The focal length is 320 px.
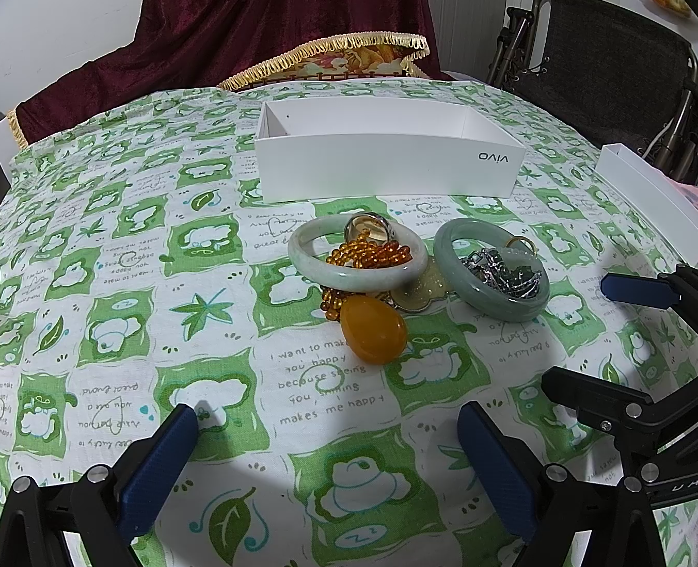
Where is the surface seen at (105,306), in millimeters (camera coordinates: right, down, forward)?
(-129, 9, 132)

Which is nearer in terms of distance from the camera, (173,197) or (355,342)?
(355,342)

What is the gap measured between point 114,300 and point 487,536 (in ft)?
0.658

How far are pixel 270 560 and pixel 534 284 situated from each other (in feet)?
0.542

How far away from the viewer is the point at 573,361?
12.7 cm

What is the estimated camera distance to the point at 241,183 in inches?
8.41

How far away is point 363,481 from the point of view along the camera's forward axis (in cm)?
9.1

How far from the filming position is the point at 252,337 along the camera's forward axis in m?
0.129

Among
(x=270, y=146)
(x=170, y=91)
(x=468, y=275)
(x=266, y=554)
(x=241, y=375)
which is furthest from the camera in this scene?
(x=170, y=91)

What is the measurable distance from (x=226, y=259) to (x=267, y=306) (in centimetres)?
4.1

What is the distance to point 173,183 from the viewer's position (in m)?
0.213

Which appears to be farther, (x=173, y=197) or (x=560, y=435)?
(x=173, y=197)

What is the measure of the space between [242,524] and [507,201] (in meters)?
0.256

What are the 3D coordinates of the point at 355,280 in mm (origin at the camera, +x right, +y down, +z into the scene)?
(3, -1, 129)

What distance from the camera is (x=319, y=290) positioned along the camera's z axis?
14.8cm

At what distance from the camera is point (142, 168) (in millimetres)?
237

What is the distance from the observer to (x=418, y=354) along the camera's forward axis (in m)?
0.128

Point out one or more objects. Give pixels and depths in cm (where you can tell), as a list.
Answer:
- amber egg-shaped pendant (374, 335): 12.2 cm
- open white vivo box (389, 167): 19.2 cm
- darker green bangle (492, 296)
- dark chair (611, 69)
- pale jade bangle (358, 275)
- fringed cushion (343, 59): 44.7 cm
